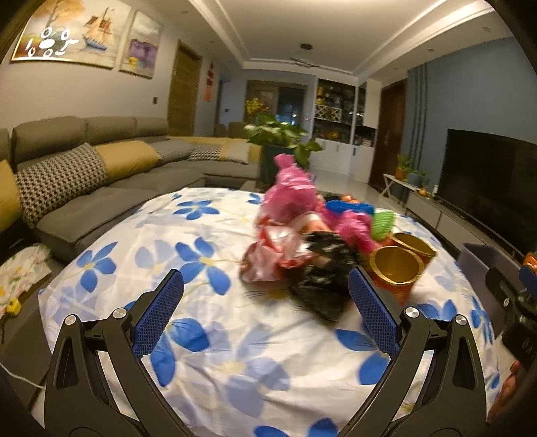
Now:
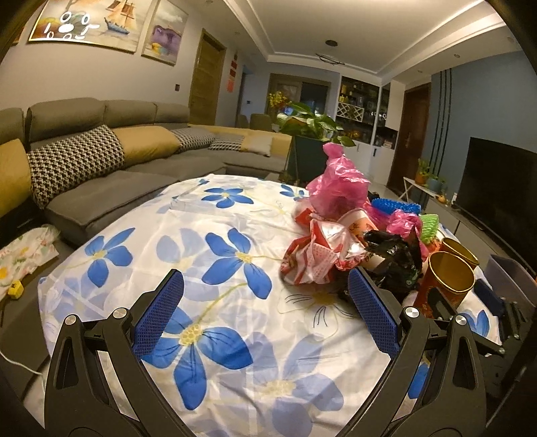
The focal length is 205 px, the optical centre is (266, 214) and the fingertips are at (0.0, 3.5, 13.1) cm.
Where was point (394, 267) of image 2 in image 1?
[335, 263]
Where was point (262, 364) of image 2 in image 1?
[218, 347]
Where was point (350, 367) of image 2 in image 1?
[296, 353]
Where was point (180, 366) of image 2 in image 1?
[155, 350]
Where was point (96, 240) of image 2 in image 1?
[85, 254]
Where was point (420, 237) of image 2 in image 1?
[369, 234]
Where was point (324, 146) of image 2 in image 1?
[277, 157]
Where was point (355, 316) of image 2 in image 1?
[305, 308]
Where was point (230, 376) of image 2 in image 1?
[193, 358]
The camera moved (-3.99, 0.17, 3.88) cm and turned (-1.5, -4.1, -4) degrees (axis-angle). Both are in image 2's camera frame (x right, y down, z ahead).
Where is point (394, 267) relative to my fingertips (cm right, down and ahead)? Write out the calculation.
Match in image 1: (335, 263)
Lens distortion: too large to triangulate
Depth ≈ 16.1 cm
Right of the camera ≈ 12.1 cm
Down from the camera ≈ 5.0 cm
From the fingertips = (right, down, depth) − fingertips = (12.1, 5.0, 16.1) − (0.0, 3.5, 13.1) = (12.1, 1.5, 3.0) cm
Would the fingertips close on that exact spot? no
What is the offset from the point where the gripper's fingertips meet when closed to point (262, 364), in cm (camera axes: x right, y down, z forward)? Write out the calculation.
Match in image 1: (218, 347)
Lens distortion: too large to triangulate
Depth ≈ 13.1 cm
Right of the camera ≈ -0.3 cm
Down from the camera ≈ 11.9 cm
From the fingertips = (right, down, depth) − fingertips = (-0.3, 11.9, 13.1) − (0.0, 3.5, 13.1) = (-0.3, 8.4, 0.0) cm
Would the fingertips close on that exact spot? no
